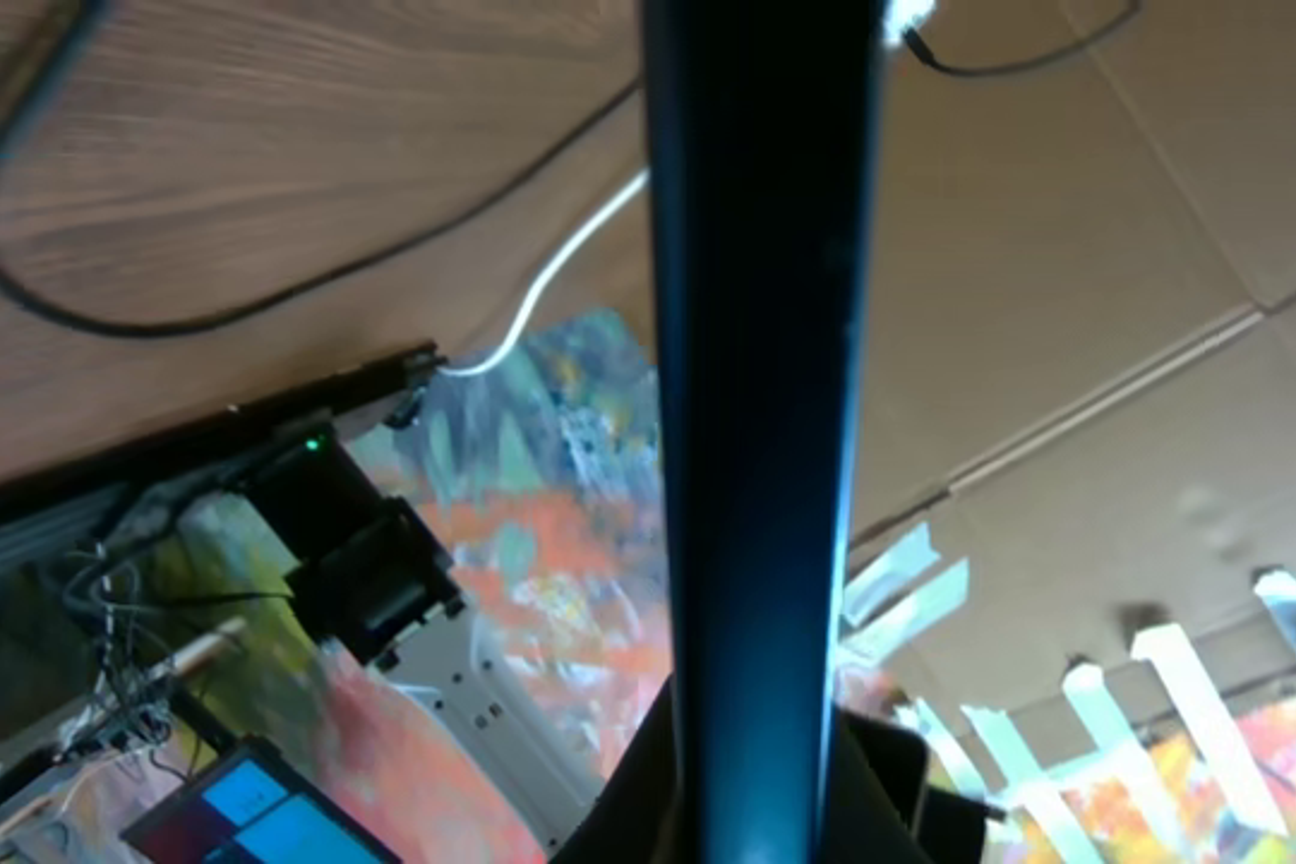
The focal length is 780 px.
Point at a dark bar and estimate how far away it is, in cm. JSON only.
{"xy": [762, 70], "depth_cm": 3.9}
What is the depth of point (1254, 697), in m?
0.883
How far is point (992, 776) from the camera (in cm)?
106.5
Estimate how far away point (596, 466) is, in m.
1.048
